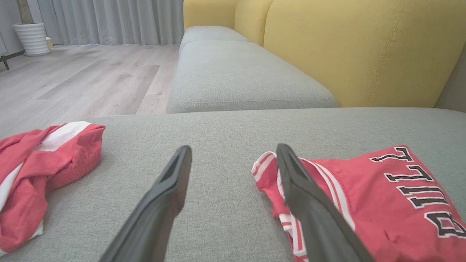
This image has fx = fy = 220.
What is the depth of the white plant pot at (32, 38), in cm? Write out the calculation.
Actual size ≈ 27.4 cm
Edges: (21, 41), (45, 35)
Size in pixels = √((45 − 21)² + (41 − 35)²) = 25 px
Depth = focal length × actual size ÷ size in pixels = 220 × 27.4 ÷ 25 = 241.1 cm
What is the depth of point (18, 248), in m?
0.201
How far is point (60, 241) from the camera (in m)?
0.209
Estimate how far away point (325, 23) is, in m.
0.843
